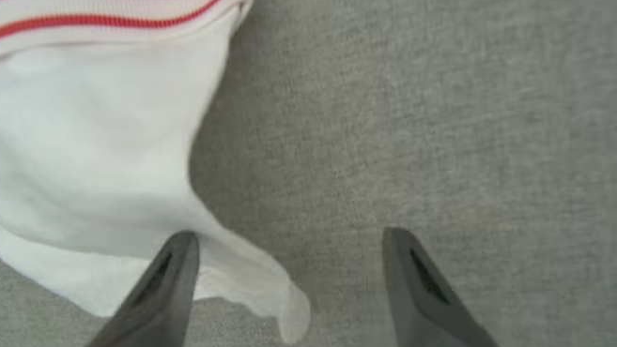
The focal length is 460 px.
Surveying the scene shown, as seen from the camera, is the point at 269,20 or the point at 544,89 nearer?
the point at 544,89

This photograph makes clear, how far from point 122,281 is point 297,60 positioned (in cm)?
8.4

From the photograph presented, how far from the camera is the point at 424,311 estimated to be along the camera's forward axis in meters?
0.08

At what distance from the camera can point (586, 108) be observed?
109 mm

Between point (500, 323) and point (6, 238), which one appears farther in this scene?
point (6, 238)

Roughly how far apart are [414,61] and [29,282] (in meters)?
0.16

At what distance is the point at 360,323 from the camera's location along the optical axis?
0.13 m

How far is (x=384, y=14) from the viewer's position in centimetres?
12.3

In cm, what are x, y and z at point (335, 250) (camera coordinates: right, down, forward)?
(0.7, 2.2, 12.8)

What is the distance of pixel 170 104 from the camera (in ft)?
0.37

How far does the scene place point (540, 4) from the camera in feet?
0.37

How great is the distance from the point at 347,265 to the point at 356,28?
6.3 centimetres

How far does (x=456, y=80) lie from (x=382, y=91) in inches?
0.70

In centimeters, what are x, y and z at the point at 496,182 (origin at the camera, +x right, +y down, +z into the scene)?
(4.5, 0.2, 11.5)

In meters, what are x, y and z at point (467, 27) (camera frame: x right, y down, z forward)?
(0.038, -0.035, 0.116)

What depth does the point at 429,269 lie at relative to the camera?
94 mm

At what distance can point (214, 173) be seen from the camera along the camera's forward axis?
139mm

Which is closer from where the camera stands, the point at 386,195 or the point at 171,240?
the point at 171,240

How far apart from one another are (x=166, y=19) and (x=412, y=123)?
2.65 inches

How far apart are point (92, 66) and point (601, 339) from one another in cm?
13.7

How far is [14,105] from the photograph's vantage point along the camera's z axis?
111 millimetres
